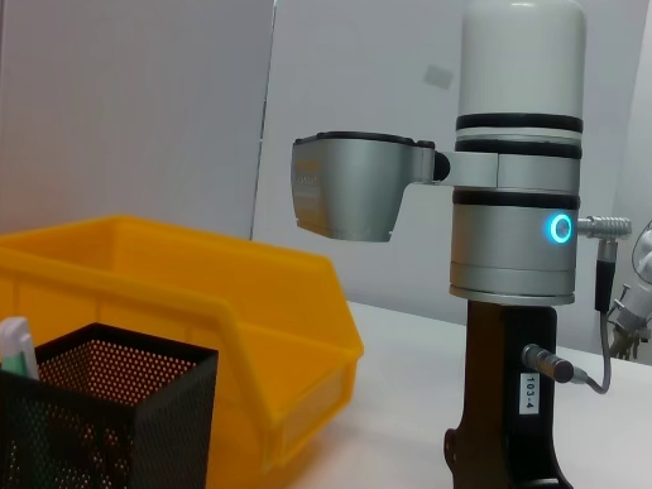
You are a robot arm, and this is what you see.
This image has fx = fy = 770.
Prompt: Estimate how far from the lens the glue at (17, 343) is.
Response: Around 32.9 cm.

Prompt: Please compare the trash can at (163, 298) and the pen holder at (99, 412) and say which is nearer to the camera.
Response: The pen holder.

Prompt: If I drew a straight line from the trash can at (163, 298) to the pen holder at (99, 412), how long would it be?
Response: Around 12.1 cm.

